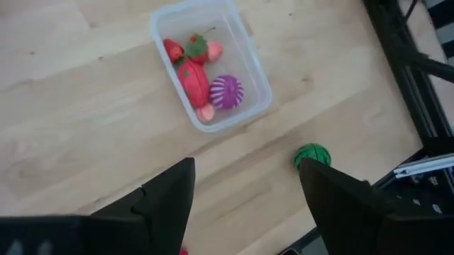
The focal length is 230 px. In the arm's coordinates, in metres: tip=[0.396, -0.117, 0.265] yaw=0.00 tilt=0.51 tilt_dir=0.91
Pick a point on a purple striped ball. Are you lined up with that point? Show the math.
Purple striped ball: pixel (225, 88)
Where the gripper would land: (181, 149)
Offset right in the picture ≈ 0.062 m
Offset up in the picture ≈ 0.092 m
Picture right, in the arm's axes = (cos(yaw), sin(yaw)) = (cos(0.00), sin(0.00)) = (1.000, 0.000)
Picture up, in the arm's axes = (-sin(yaw), cos(yaw)) = (0.000, 1.000)
Move = offset right × picture right + offset up × picture up = 0.062 × (1.000, 0.000) + 0.092 × (0.000, 1.000) = (0.062, 0.092) m
Target = tip + move = (0.396, -0.117) + (0.062, 0.092) = (0.458, -0.025) m
Length of the move = √(0.062² + 0.092²) = 0.111 m
Lined up (within 0.02 m)? 0.111 ≥ 0.02, so no
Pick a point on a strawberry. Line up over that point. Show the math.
Strawberry: pixel (174, 49)
Where the gripper would land: (181, 149)
Offset right in the picture ≈ -0.015 m
Offset up in the picture ≈ 0.152 m
Picture right, in the arm's axes = (cos(yaw), sin(yaw)) = (cos(0.00), sin(0.00)) = (1.000, 0.000)
Picture up, in the arm's axes = (-sin(yaw), cos(yaw)) = (0.000, 1.000)
Move = offset right × picture right + offset up × picture up = -0.015 × (1.000, 0.000) + 0.152 × (0.000, 1.000) = (-0.015, 0.152) m
Target = tip + move = (0.396, -0.117) + (-0.015, 0.152) = (0.381, 0.035) m
Length of the move = √((-0.015)² + 0.152²) = 0.153 m
Already lined up (within 0.02 m)? 0.153 ≥ 0.02, so no
